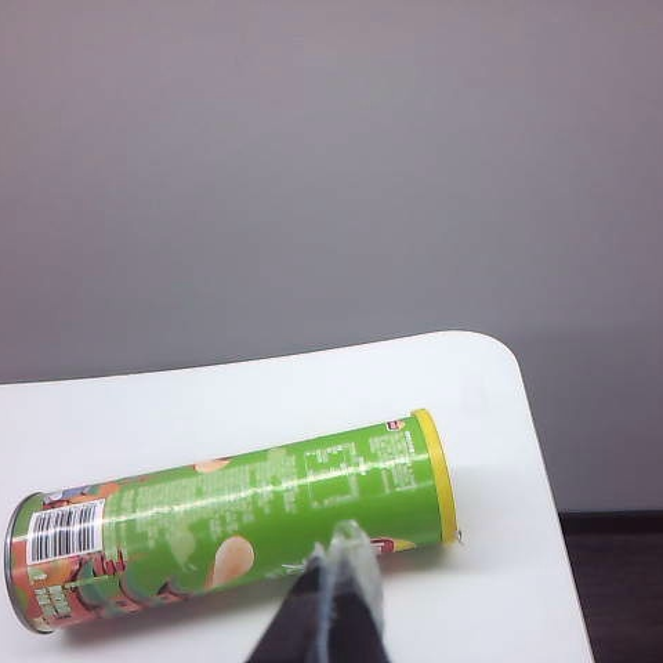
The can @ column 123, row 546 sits 23.0cm from the gripper's fingertips.
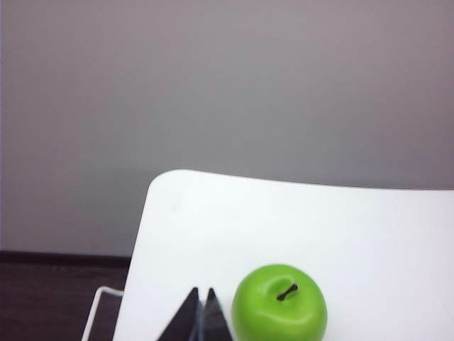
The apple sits 18.1cm from the gripper's fingertips.
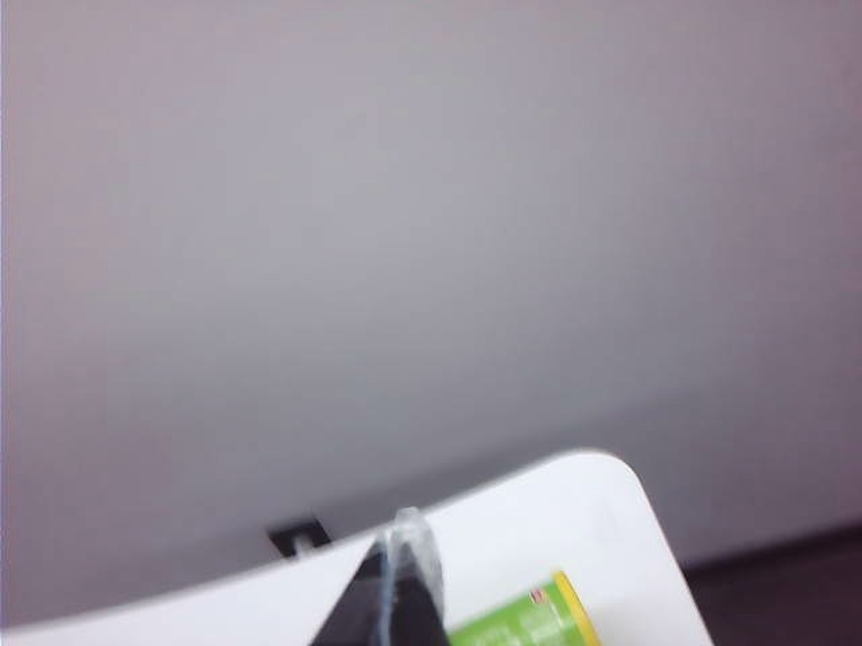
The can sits 27.9cm from the gripper's fingertips.
